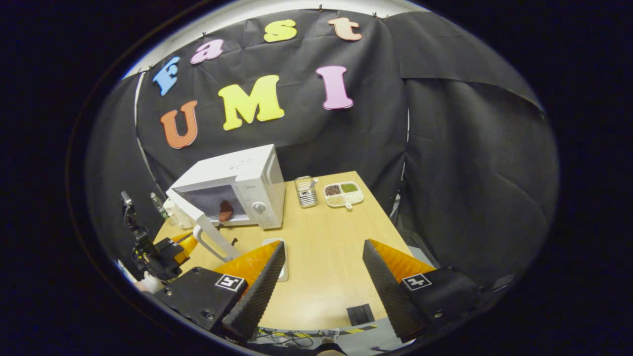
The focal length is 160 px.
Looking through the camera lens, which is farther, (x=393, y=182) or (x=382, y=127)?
(x=393, y=182)

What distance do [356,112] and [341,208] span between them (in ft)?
2.00

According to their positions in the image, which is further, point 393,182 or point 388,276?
point 393,182

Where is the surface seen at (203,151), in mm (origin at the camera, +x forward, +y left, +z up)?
(760, 702, 214)

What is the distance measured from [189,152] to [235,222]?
657mm

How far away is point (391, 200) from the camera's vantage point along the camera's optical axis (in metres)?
1.20

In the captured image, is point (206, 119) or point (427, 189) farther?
point (427, 189)

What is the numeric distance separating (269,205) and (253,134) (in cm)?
56.4

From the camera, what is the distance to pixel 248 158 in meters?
0.54

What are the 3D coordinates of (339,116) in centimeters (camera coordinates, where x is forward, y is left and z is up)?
(81.2, -12.0, 41.5)

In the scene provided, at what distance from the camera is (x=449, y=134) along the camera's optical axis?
0.57 meters

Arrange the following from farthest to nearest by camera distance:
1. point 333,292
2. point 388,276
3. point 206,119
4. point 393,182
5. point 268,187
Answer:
point 393,182, point 206,119, point 268,187, point 333,292, point 388,276

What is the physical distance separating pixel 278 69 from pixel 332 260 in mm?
1031

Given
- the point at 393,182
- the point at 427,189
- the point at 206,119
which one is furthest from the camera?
the point at 393,182

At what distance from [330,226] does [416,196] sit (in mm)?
802

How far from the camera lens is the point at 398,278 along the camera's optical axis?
0.232ft

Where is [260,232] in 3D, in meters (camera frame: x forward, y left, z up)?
(0.544, 0.217, -0.214)

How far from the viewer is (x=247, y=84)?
66.5 cm

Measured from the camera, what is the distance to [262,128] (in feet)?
2.66

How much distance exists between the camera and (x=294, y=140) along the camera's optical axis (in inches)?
33.73

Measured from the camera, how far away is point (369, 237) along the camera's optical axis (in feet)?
1.55

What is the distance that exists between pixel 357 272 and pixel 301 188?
43.9cm

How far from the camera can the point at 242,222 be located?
1.830ft
